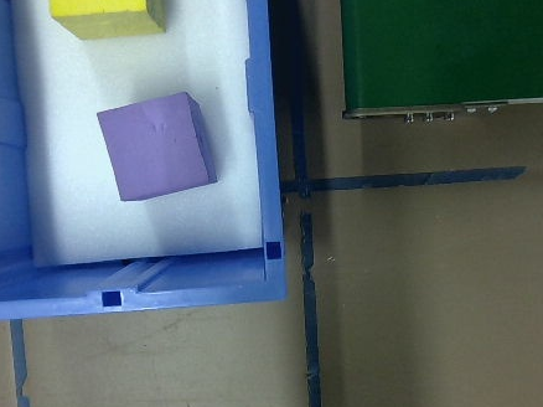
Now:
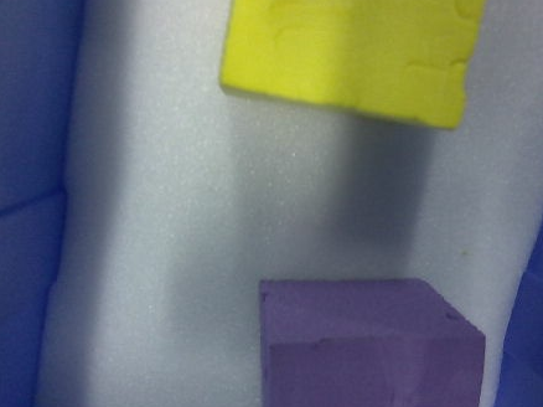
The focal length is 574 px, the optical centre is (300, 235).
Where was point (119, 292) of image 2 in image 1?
[56, 144]
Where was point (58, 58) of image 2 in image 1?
[3, 39]
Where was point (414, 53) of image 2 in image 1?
out of view
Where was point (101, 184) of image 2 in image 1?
[36, 95]
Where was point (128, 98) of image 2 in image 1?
[39, 53]
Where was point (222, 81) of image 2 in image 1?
[52, 15]
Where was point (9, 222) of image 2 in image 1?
out of view
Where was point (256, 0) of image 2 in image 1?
out of view
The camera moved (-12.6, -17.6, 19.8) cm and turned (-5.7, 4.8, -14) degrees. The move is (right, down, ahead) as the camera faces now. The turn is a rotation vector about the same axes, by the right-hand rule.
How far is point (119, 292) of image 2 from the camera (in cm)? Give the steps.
In image 1: (56, 144)
Lens distortion: small
Without the rotation = (56, 144) rotated by (5.7, -4.8, 14) degrees = (29, 13)
Shift in y = 13 - 292 = -279 px
Pixels from centre = 13 - 235 = -222 px
Depth = (focal length * move down - pixels from centre * move ahead) / shift = (574 * (-17.6) - (-222) * 19.8) / (-279) = (-10102.4 - (-4395.6)) / (-279) = -5706.8 / (-279) = 20.5 cm
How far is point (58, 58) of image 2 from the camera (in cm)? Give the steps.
In image 1: (3, 39)
Lens distortion: small
Without the rotation = (3, 39) rotated by (5.7, -4.8, 14) degrees = (-6, -118)
Shift in y = -118 - 58 = -176 px
Pixels from centre = -118 - 235 = -353 px
Depth = (focal length * move down - pixels from centre * move ahead) / shift = (574 * (-17.6) - (-353) * 19.8) / (-176) = (-10102.4 - (-6989.4)) / (-176) = -3113 / (-176) = 17.7 cm
